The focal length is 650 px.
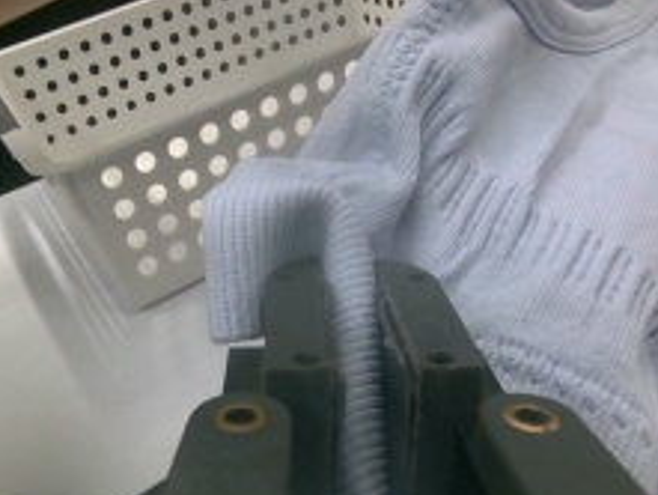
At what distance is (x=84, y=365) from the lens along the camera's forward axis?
0.907 ft

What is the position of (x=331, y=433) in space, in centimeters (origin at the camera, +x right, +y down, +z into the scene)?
(0.0, 2.3, 7.9)

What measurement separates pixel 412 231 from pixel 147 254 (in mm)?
168

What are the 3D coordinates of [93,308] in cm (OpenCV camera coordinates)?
(-11.5, 3.0, 30.8)

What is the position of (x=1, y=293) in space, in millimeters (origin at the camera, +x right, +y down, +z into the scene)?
(-175, 25, 333)

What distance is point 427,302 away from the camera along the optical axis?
94 mm

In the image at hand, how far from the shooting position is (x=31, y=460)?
238 millimetres

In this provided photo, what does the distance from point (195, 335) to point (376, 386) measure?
0.650 feet

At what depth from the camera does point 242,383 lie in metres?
0.09

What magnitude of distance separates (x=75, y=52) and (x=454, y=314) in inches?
15.75

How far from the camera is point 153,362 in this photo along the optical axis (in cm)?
27.0

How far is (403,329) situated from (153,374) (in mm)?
201

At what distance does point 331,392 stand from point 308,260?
4.5 centimetres

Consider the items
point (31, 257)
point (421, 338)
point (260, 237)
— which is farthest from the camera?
point (31, 257)

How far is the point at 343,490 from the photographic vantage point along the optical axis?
0.09 m

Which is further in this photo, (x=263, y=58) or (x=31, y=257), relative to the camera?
(x=263, y=58)

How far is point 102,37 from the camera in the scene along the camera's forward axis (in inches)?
16.86

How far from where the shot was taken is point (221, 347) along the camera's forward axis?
0.27m

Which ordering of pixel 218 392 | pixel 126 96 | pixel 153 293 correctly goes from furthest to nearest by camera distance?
pixel 126 96 → pixel 153 293 → pixel 218 392

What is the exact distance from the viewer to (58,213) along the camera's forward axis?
0.39 metres

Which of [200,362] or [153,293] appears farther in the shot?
[153,293]

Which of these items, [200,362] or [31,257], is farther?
[31,257]
